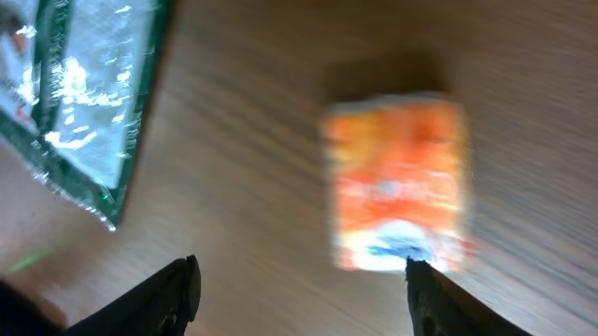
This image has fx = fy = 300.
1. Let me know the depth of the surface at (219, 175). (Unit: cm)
18.5cm.
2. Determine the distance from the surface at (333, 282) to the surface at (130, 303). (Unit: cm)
13.5cm.
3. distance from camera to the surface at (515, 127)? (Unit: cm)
12.2cm.
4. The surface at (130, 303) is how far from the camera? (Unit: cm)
6.5cm.
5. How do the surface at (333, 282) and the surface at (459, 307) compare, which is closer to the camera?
The surface at (459, 307).
